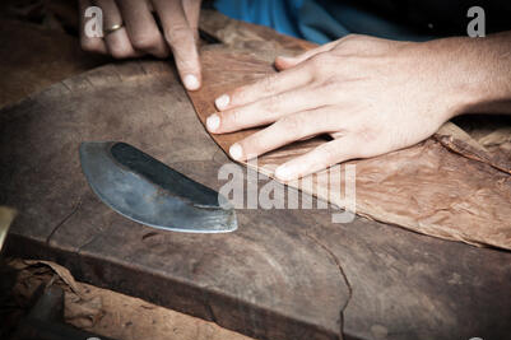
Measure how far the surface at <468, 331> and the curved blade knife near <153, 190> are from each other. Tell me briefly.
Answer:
I'd say 9.1 inches.
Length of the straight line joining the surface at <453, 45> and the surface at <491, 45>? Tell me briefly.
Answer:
Roughly 1.1 inches in a straight line.
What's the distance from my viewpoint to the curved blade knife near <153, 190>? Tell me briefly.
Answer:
Somewhere near 21.0 inches.
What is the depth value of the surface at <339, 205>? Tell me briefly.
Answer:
It's about 21.2 inches away.
